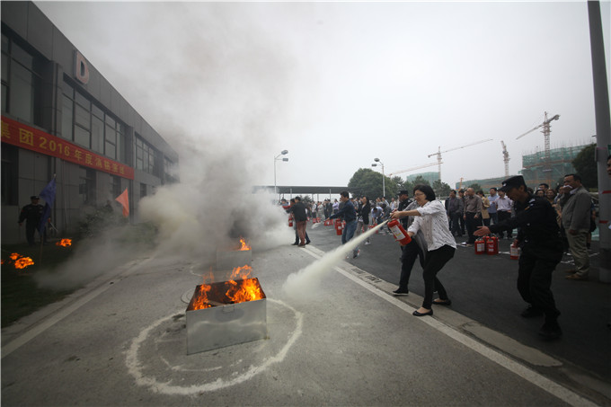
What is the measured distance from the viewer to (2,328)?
121 inches

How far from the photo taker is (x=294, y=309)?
3494 millimetres

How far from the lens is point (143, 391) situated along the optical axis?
6.54ft

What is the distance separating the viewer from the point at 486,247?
21.4ft

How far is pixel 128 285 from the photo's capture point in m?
4.80

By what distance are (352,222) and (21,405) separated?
6392mm

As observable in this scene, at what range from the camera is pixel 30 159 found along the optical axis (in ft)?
32.0

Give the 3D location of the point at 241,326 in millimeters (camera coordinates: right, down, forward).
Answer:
(-666, 1276, 2600)

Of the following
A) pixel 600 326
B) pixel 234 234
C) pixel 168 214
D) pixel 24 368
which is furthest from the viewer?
pixel 168 214

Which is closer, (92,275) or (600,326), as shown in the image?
(600,326)

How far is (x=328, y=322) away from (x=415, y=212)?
181 cm

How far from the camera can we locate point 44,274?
219 inches

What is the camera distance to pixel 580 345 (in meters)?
2.46

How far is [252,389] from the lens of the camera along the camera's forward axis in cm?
197

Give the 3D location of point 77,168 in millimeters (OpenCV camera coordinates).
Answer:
(-11211, -1725, 12344)

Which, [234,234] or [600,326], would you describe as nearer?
[600,326]

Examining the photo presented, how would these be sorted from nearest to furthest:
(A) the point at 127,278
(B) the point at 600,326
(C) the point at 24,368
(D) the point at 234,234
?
(C) the point at 24,368 < (B) the point at 600,326 < (A) the point at 127,278 < (D) the point at 234,234

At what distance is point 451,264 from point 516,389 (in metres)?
4.05

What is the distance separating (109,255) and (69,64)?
1091 centimetres

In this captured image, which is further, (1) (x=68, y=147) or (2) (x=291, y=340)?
(1) (x=68, y=147)

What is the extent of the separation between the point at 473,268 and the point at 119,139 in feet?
67.4

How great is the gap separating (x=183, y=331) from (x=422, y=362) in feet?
8.38

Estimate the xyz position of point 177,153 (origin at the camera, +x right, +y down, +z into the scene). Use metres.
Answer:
(-4.37, -1.72, 8.55)
